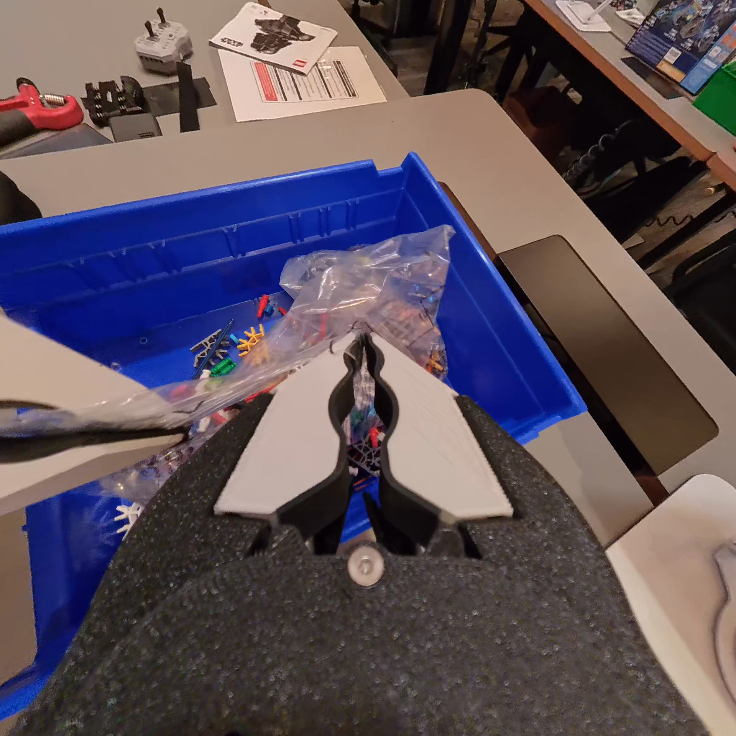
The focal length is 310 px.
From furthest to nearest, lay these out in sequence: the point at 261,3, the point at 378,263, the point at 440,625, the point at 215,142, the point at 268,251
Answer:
the point at 261,3, the point at 215,142, the point at 268,251, the point at 378,263, the point at 440,625

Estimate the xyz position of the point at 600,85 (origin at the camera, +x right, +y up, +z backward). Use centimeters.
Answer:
(94.0, 114.5, -125.0)

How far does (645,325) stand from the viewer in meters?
0.329

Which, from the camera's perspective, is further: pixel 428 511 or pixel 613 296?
pixel 613 296

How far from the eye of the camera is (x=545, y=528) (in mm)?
61

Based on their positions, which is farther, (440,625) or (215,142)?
(215,142)

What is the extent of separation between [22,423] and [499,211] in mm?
425

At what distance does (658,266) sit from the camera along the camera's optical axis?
1.727 m

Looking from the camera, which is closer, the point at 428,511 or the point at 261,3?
the point at 428,511

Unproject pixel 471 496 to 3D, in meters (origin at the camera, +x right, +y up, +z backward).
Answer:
(0.022, -0.028, -0.067)

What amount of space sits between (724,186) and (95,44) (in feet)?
6.564

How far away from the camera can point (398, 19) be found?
2.258 metres

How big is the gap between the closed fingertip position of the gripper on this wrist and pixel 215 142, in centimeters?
35.4

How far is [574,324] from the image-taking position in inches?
12.46

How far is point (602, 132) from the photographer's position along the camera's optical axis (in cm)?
142.8

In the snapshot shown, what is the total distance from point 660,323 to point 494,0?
2026mm

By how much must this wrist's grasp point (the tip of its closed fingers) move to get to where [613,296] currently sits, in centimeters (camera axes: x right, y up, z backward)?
(26.9, 6.4, -18.6)

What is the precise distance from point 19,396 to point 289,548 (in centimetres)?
7.2

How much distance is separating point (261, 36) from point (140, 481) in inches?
33.76

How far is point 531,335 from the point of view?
0.184 meters

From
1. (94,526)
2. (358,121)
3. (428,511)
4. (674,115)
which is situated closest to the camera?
(428,511)

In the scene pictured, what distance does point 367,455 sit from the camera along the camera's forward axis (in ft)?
0.733

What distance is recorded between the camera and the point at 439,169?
0.379 metres

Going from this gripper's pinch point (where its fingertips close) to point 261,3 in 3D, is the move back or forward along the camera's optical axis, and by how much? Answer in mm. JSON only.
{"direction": "forward", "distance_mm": 527}

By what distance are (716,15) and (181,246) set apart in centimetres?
183.4

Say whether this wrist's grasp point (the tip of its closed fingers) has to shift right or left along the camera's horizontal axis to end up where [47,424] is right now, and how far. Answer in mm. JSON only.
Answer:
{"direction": "left", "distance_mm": 81}

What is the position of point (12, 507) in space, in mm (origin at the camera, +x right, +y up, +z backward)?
(-88, -35, -77)
